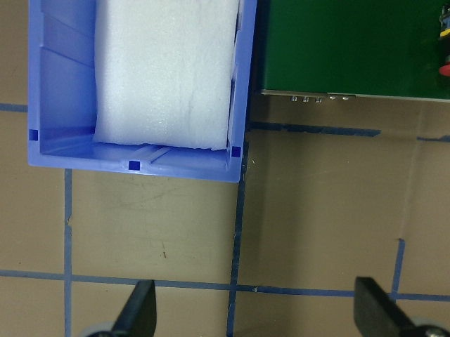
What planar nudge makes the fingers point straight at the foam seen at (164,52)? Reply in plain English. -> To line the gripper up with the foam seen at (164,52), it should move 0.090m left and 0.172m up.
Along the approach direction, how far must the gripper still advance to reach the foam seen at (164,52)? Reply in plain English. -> Ignoring sideways offset, the foam seen at (164,52) is ahead of the fingertips along the tool axis by 0.256m.
